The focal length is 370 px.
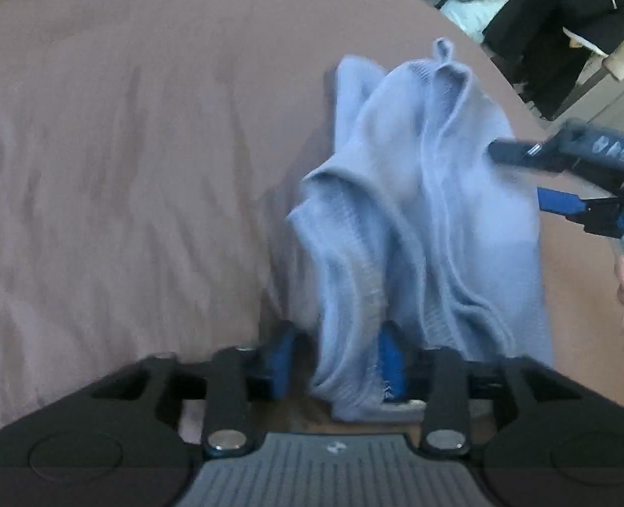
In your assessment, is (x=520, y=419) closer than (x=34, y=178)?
Yes

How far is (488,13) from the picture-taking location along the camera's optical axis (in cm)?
92.4

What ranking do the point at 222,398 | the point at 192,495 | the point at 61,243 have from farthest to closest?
the point at 61,243 → the point at 222,398 → the point at 192,495

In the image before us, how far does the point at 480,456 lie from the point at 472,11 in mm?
1296

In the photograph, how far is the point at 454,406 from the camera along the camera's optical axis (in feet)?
0.23

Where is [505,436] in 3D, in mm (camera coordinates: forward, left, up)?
(57, -36, -34)

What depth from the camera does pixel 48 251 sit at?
11.1 cm

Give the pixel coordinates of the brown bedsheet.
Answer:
[105,151]

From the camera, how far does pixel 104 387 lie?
0.08 m

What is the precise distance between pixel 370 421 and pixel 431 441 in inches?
3.69

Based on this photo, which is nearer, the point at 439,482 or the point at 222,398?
the point at 439,482

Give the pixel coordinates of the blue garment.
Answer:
[422,216]

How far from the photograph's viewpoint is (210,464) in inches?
2.18

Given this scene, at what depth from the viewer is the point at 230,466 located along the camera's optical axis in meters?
0.06

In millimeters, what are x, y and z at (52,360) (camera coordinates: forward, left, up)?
(97, 86, -34)

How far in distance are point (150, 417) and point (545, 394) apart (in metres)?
0.09

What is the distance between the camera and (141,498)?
0.04m

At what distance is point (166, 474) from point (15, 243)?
0.11 m

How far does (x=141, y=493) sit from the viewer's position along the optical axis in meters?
0.05
